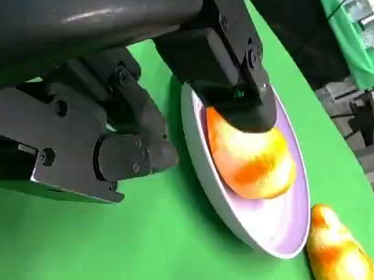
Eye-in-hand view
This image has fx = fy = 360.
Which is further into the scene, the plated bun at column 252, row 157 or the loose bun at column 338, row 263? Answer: the loose bun
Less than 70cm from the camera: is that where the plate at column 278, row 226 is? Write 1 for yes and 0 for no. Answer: 1
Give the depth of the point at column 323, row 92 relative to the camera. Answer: 104.6cm
